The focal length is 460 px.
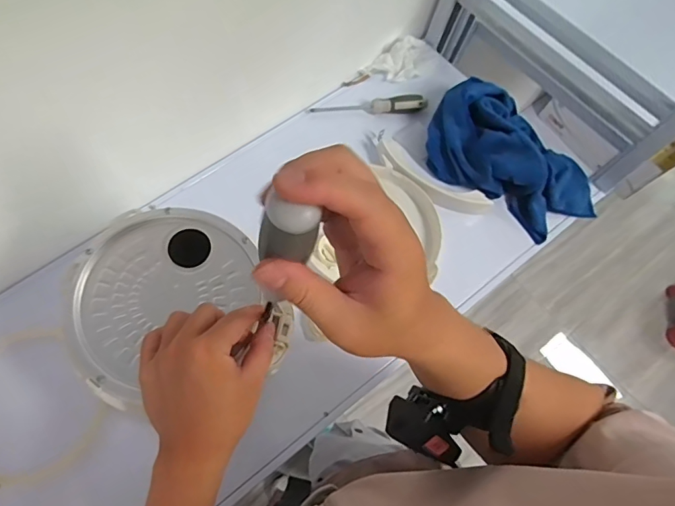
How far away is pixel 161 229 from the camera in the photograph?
1.415 ft

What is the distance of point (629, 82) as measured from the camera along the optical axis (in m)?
0.776

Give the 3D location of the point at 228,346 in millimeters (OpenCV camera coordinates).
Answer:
(-88, 75, 349)

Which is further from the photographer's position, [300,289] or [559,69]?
[559,69]

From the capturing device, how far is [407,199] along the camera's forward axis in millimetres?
716

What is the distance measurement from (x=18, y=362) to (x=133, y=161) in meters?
0.378

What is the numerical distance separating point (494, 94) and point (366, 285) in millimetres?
597

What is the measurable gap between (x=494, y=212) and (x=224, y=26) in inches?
20.46

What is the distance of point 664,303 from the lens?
6.165 feet

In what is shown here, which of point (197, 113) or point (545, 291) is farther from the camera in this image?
point (545, 291)

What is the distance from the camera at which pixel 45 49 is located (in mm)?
665

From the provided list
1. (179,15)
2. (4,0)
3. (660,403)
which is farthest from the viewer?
(660,403)

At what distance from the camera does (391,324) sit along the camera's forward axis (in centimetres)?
25.2

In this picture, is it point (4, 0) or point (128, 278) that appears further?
point (4, 0)

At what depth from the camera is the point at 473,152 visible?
2.368 feet

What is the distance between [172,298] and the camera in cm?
41.5

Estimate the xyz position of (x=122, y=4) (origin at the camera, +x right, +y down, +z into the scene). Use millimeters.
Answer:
(-341, -386, 703)

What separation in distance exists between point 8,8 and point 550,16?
820mm

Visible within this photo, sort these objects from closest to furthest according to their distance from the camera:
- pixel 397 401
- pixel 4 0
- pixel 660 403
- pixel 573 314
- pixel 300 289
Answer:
pixel 300 289 → pixel 397 401 → pixel 4 0 → pixel 660 403 → pixel 573 314

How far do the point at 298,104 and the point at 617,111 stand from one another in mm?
470

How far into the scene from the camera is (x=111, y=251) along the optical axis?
0.416 m

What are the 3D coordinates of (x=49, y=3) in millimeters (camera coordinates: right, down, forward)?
(-430, -368, 649)

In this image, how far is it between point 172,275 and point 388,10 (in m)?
0.596
